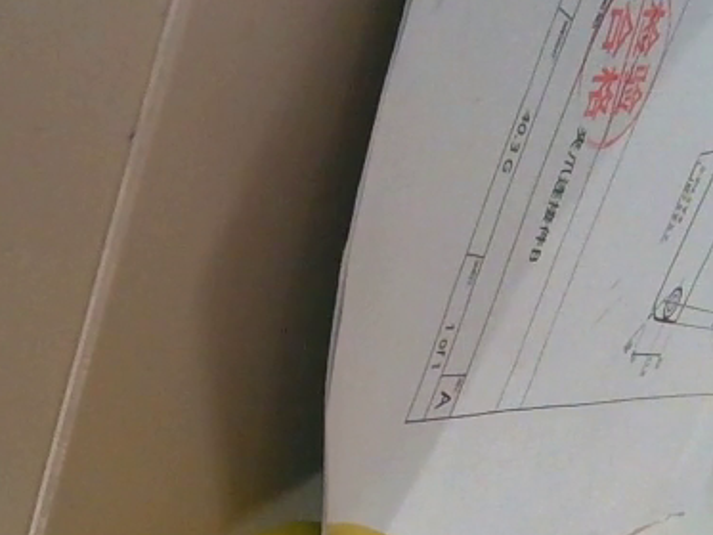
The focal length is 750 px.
### What's the depth to the spot at [664, 406]? Use centimeters. Answer in JSON.
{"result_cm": 19.7}

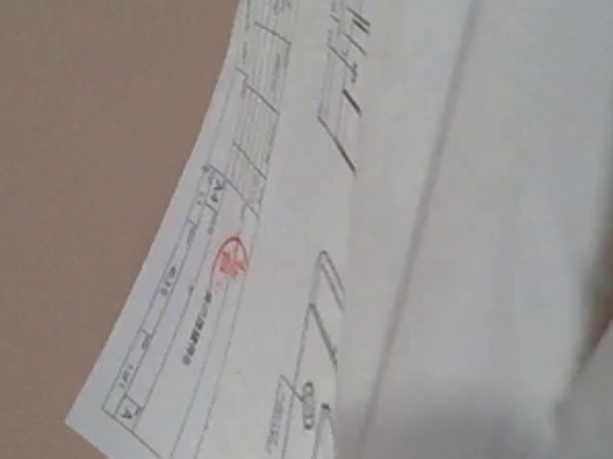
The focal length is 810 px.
### What's the depth to the spot at [149, 420]? Use centimeters. Answer in JSON.
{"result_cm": 22.5}

